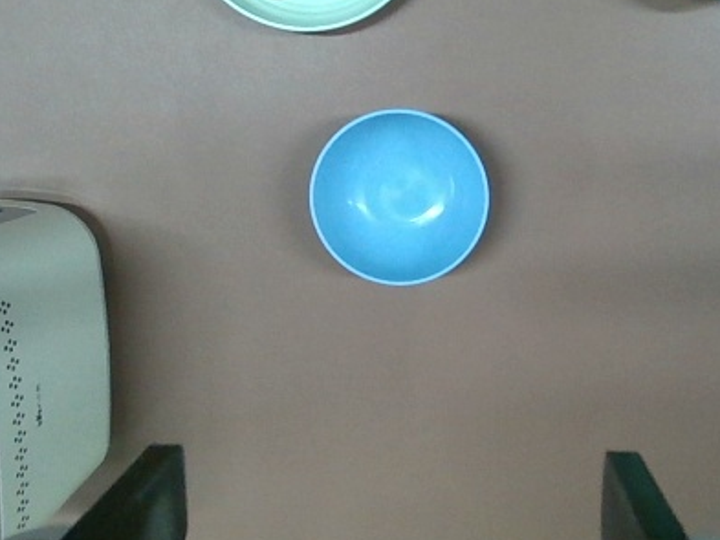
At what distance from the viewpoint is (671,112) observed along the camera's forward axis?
0.535m

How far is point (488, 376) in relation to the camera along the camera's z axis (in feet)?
2.014

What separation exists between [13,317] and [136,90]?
206 millimetres

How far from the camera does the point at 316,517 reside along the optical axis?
673mm

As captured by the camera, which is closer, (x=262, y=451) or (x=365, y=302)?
(x=365, y=302)

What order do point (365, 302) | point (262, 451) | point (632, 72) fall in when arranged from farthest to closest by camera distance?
point (262, 451), point (365, 302), point (632, 72)

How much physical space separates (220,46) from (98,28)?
10.1 cm

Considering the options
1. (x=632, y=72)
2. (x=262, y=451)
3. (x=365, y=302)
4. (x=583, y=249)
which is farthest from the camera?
(x=262, y=451)

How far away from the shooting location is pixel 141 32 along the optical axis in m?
0.583

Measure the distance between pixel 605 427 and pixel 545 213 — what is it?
0.650ft

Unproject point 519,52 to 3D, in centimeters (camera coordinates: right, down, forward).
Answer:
(12.6, -17.3, 54.3)

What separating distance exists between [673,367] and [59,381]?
492mm

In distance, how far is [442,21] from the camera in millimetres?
546

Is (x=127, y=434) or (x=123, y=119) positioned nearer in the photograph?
(x=123, y=119)

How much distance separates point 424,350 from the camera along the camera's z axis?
61.7 centimetres

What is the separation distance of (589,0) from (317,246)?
29.6cm

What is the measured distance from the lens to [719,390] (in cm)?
58.6

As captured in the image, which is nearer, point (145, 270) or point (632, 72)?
point (632, 72)

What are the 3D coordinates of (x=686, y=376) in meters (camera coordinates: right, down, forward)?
(0.279, 0.092, 0.587)

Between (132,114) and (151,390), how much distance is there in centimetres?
24.4

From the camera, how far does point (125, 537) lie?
0.434ft

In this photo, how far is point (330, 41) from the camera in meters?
0.563

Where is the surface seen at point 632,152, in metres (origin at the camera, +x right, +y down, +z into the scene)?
(0.220, -0.094, 0.548)
